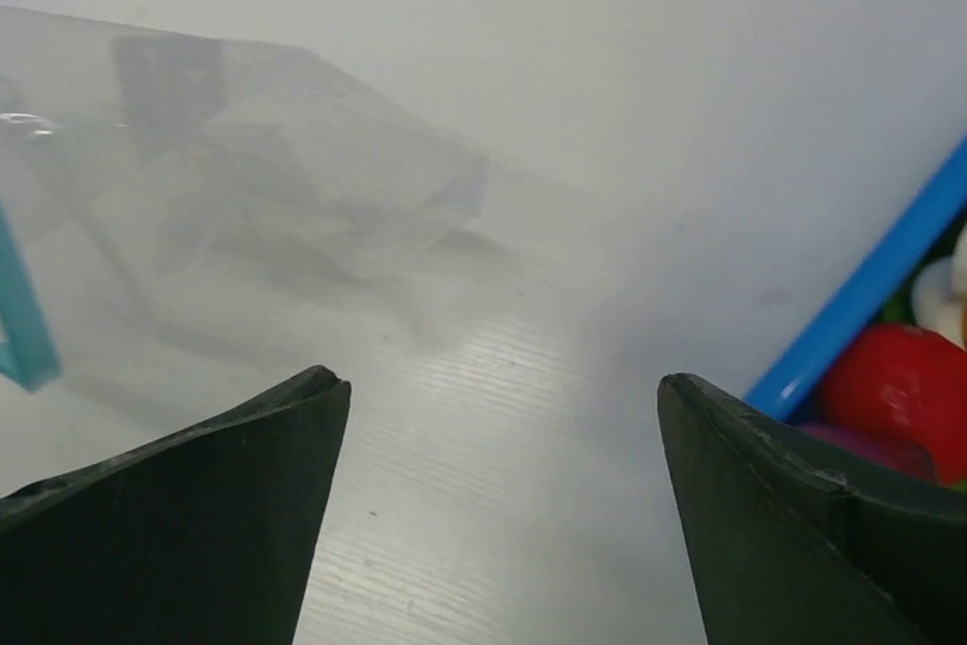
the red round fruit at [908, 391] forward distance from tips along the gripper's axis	5 cm
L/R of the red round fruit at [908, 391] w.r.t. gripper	Right
